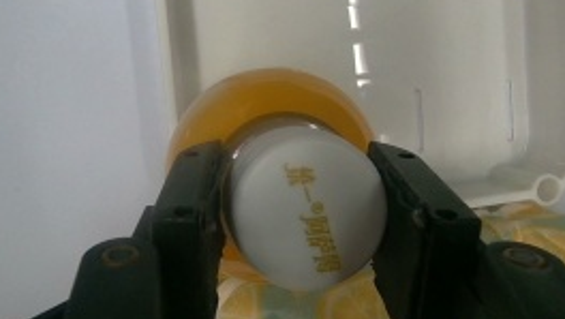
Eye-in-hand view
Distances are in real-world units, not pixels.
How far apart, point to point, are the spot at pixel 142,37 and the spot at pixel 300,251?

approx 7.2 inches

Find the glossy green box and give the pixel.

I don't see a glossy green box.

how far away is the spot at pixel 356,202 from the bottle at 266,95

1.9 inches

